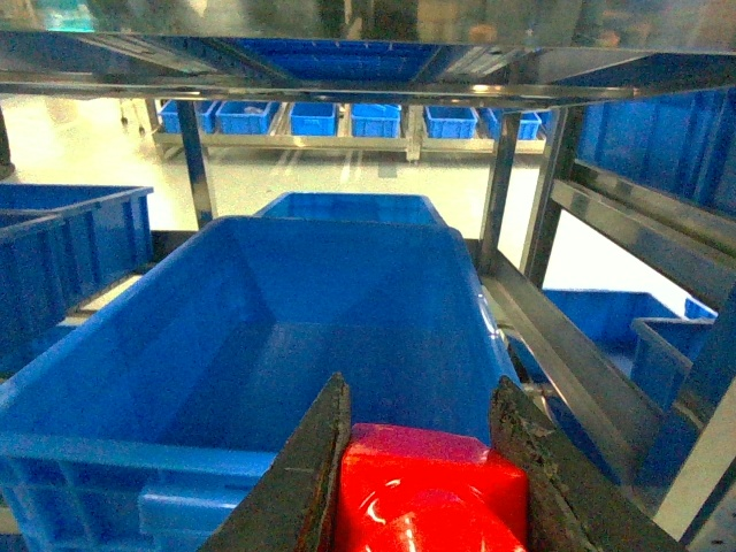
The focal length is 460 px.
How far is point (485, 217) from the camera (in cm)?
104.6
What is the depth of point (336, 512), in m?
0.078
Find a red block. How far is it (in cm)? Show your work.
Position in the image: (420, 489)
Endpoints: (339, 488), (527, 488)
Size in the image = 527 - 339 = 188 px
Physical size ≈ 3.1 cm
Distance from the camera = focal length × physical size / size in the image = 460 × 3.1 / 188 = 7.6 cm
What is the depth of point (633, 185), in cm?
76.1
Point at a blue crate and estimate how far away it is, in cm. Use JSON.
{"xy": [242, 334], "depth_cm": 65.4}
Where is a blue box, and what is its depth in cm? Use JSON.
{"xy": [369, 207], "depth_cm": 107.6}
